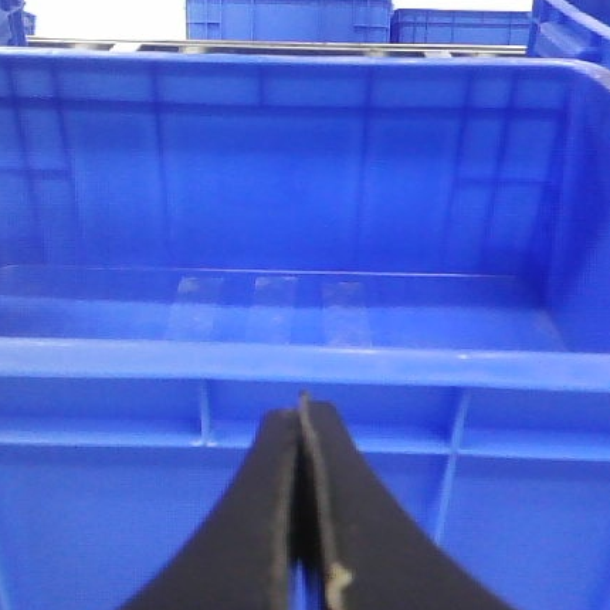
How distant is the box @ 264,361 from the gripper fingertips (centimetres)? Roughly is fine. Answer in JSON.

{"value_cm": 7}

